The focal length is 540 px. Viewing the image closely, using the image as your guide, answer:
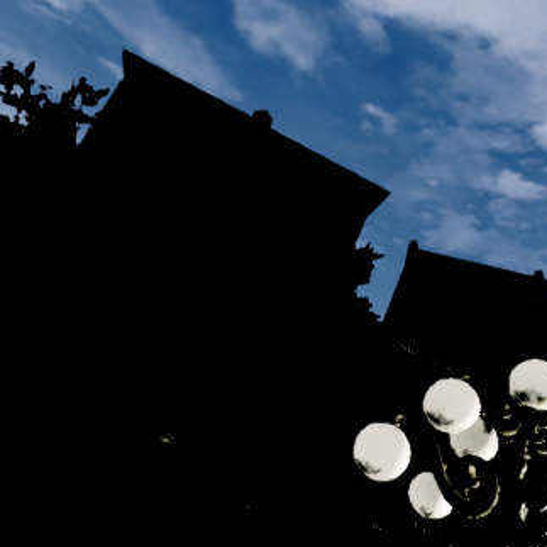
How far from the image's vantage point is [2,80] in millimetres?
13802

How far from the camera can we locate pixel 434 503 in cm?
293

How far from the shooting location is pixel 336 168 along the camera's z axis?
72.2 feet

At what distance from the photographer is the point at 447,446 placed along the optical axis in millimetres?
15250

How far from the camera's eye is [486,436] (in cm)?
283
